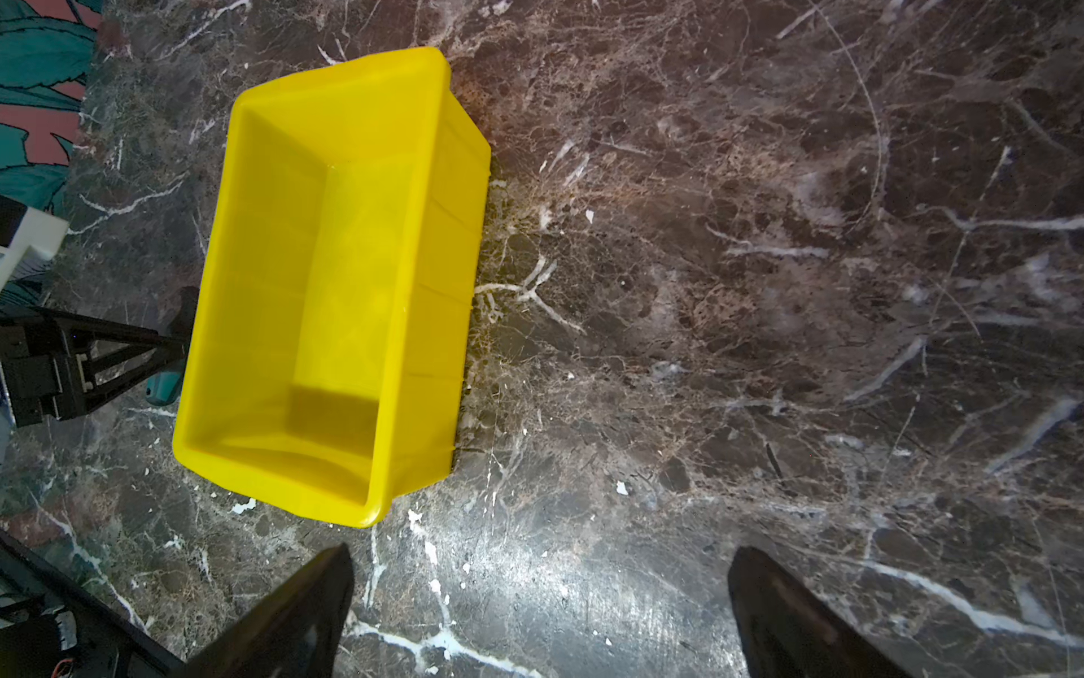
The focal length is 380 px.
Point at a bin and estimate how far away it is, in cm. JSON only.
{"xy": [452, 235], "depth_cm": 22.6}
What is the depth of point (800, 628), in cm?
6.8
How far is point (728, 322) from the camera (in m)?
0.21
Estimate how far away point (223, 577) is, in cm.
32.3
